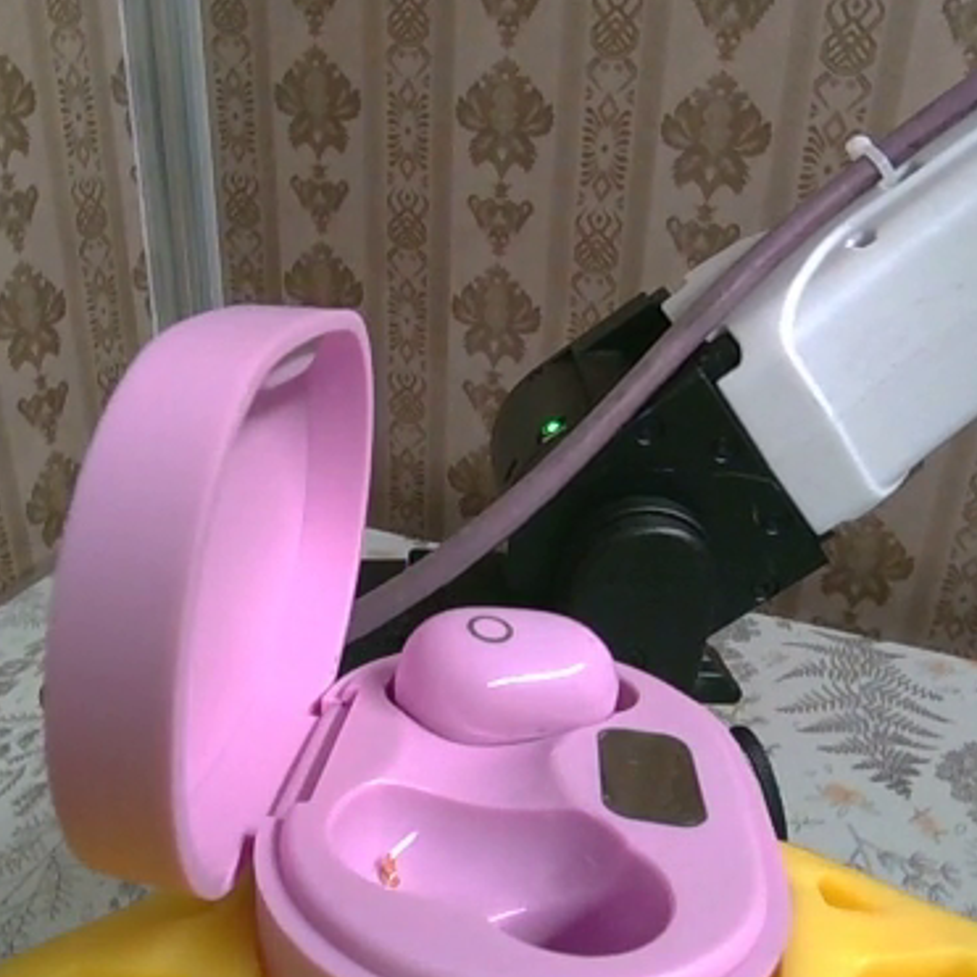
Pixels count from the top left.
- Suppose scene points in front of the lens get negative z values. Which object's z is the minimum of the two, the lid or the seated earbud near column 483, row 678?
- The seated earbud.
- In top-left-origin pixel coordinates, is the y of the lid minus the y of the seated earbud near column 483, row 678 positive or negative?
- Negative.
- To find the lid in the image after spotting the seated earbud near column 483, row 678, should I look right or left?
- Left.
- Which side of the lid, right or left in the image, would need padding to protect it from a sideways knock against the seated earbud near column 483, row 678?
- Right.
